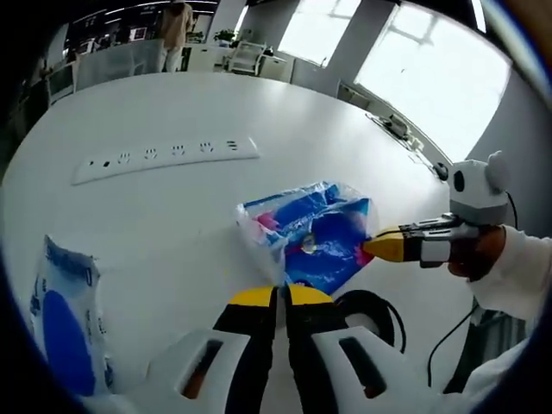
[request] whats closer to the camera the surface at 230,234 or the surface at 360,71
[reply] the surface at 230,234
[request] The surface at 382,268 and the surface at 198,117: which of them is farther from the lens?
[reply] the surface at 198,117
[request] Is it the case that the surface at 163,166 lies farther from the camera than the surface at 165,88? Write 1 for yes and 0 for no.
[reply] 0
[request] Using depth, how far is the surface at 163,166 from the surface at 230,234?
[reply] approx. 5.0 inches
